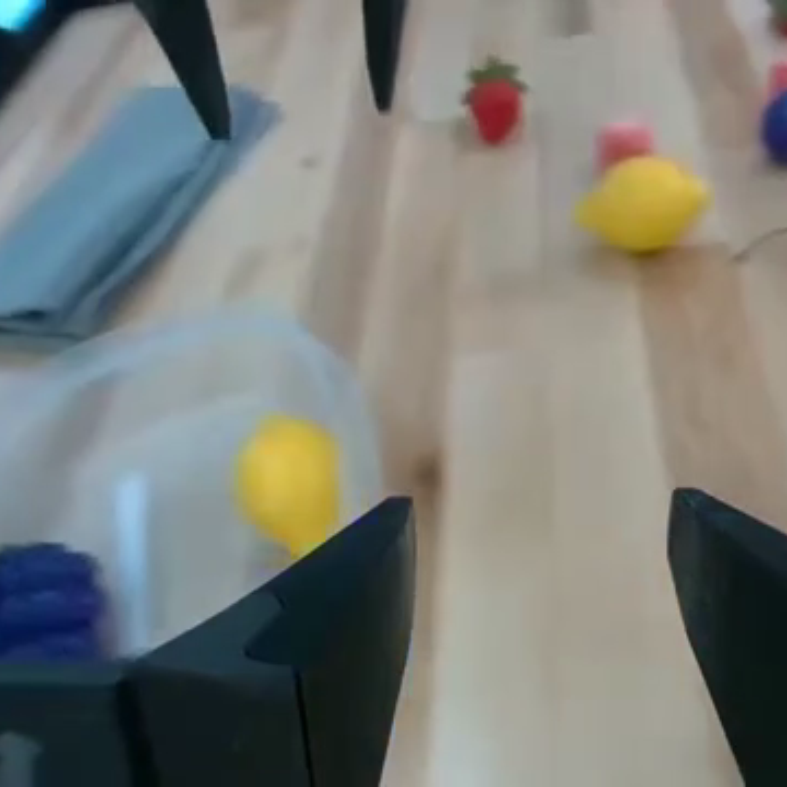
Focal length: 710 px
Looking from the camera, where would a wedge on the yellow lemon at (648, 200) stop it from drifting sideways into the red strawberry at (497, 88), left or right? left
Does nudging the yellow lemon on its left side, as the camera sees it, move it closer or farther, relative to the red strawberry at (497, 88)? farther
